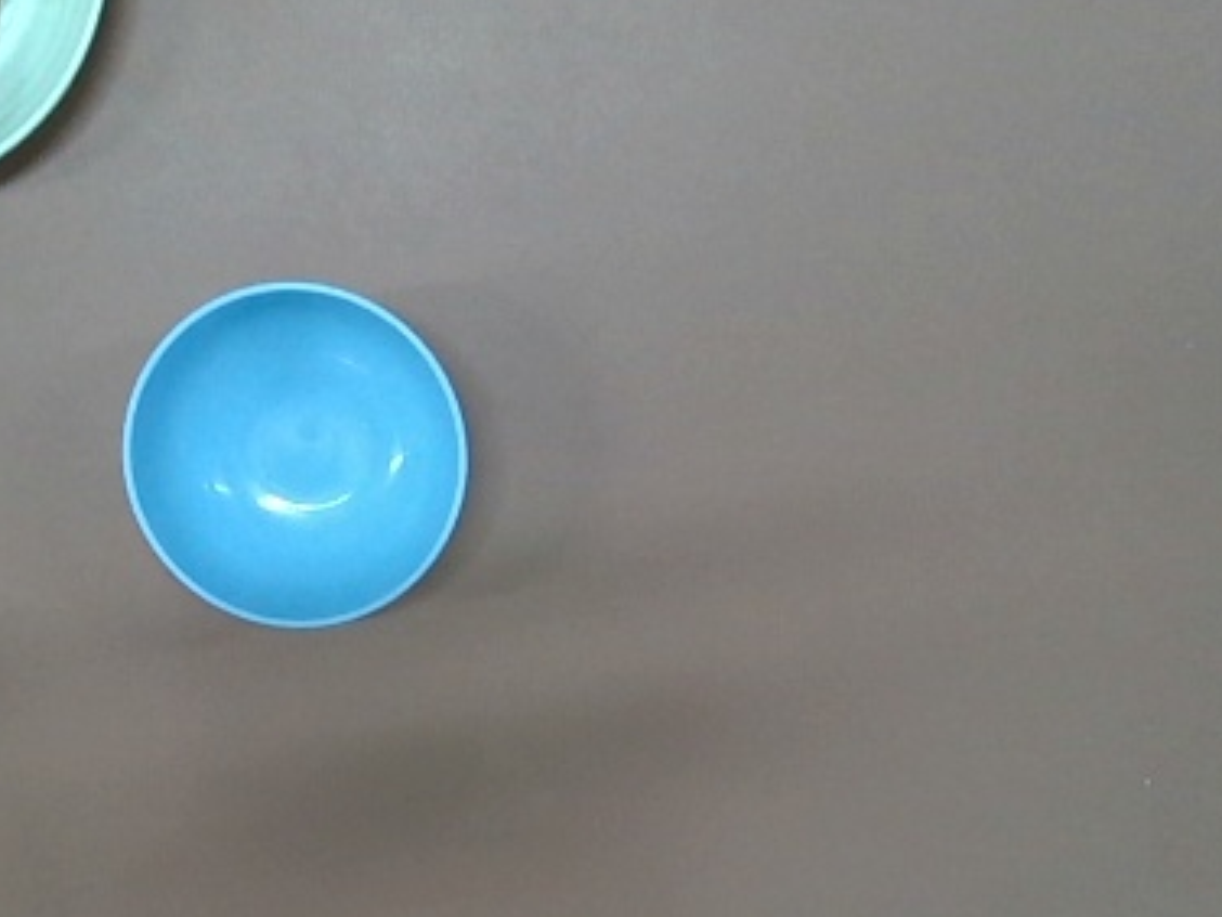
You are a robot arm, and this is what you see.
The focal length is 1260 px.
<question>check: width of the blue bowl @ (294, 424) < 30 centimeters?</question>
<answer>Yes</answer>
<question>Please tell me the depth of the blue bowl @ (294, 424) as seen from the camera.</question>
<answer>20.6 inches</answer>
